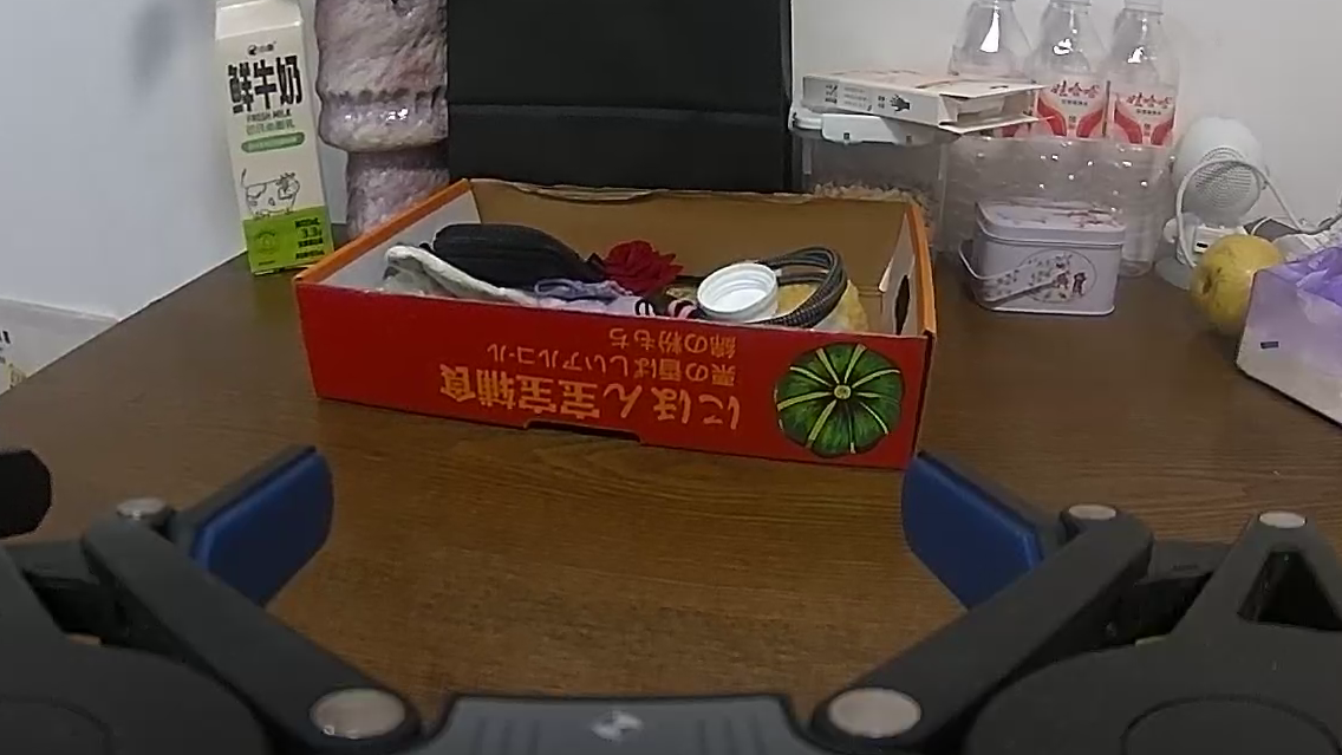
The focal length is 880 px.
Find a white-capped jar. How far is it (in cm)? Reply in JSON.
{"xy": [736, 291], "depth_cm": 44.5}
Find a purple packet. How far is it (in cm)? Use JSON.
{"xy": [1339, 330], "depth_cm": 37.5}
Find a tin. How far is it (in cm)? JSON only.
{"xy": [1049, 253], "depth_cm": 54.3}
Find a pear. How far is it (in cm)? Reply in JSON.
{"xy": [1232, 265], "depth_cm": 47.5}
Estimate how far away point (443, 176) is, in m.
0.71
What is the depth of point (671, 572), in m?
0.33
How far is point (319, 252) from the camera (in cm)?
69.2
